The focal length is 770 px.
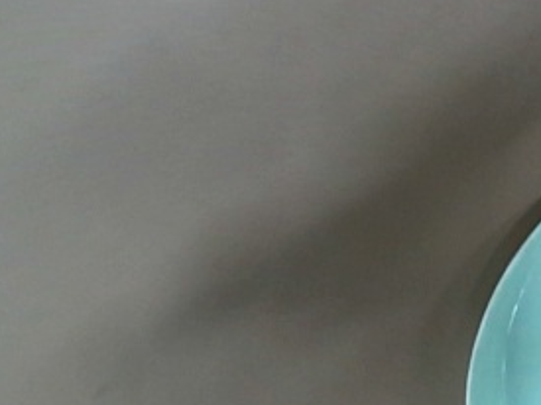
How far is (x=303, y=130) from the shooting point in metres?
0.227

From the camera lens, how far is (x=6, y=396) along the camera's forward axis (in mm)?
264

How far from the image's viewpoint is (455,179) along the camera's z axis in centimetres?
22.7

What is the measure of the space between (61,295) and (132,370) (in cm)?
3.3

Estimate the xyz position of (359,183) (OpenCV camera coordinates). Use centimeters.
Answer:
(2.7, -0.6, 23.0)

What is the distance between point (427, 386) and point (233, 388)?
6.3cm

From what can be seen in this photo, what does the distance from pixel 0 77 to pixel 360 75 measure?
0.334 ft

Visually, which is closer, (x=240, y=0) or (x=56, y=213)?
(x=240, y=0)

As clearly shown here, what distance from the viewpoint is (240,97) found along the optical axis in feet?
0.738

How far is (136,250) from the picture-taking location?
0.799ft

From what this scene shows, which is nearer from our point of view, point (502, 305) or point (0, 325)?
point (502, 305)

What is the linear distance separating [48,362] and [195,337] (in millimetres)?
47

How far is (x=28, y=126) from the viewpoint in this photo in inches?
9.20

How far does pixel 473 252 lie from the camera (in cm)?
23.4

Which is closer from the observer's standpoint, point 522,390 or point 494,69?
point 494,69

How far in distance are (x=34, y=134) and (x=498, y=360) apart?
0.157 metres

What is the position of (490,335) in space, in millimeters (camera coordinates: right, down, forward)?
(69, 42, 234)

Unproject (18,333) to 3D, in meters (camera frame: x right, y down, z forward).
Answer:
(-0.076, 0.040, 0.256)

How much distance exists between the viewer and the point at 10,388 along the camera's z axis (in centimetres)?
26.3

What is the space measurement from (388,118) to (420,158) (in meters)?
0.015

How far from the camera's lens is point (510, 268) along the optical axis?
8.94 inches
